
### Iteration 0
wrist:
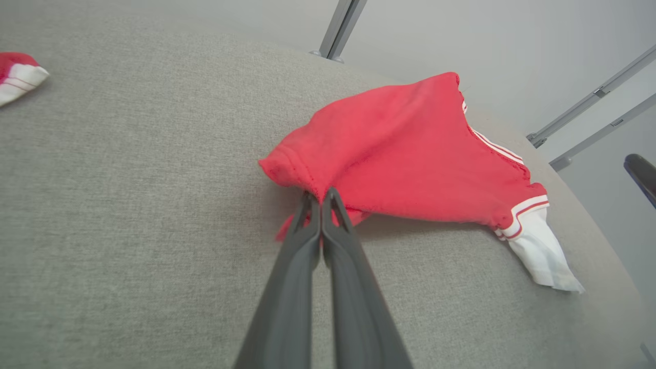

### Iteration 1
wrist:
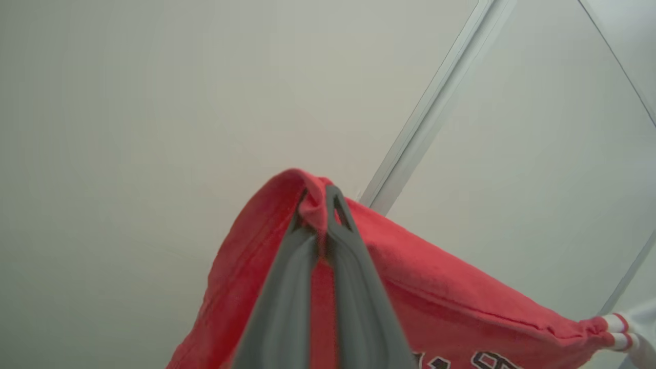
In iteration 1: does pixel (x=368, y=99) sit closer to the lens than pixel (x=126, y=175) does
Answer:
no
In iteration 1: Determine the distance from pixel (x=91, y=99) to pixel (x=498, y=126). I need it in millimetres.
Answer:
I get 690 millimeters.
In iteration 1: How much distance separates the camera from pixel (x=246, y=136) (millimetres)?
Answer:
Roughly 380 millimeters from the viewpoint.
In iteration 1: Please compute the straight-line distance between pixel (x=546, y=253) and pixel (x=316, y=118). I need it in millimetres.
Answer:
Estimated: 737 millimeters.
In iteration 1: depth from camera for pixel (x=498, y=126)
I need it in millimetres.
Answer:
About 514 millimeters.
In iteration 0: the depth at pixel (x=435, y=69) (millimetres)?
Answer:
Close to 773 millimeters.
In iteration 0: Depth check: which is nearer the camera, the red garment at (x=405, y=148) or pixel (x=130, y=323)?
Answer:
Pixel (x=130, y=323) is in front.
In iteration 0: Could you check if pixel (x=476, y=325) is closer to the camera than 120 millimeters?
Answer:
no
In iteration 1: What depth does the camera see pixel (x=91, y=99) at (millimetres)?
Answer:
315 millimeters or so.
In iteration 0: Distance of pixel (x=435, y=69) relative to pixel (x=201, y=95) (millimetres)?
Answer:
Best guess: 752 millimeters.
